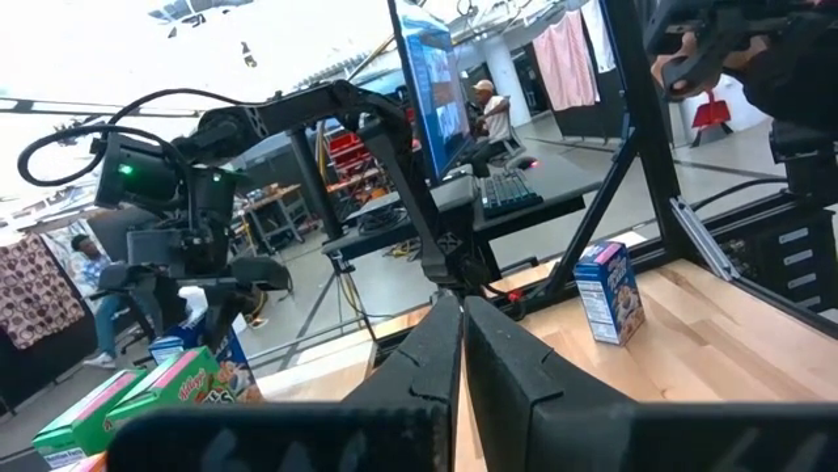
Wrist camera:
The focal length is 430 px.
Farther one, the green box at [73, 438] or the blue cereal box at [604, 273]? Tell me briefly.
The blue cereal box, by depth.

Quick check: width of the blue cereal box at [604, 273]? I need it in mm. Tell me briefly.
82 millimetres wide.

What is the longest measurement of the blue cereal box at [604, 273]? I need it in mm. Tell me briefly.
It comes to about 140 millimetres.

Report the point-to-point distance between the green box at [73, 438] and the blue cereal box at [604, 273]. I need it in mm. Tell me briefly.
Straight line: 548 millimetres.

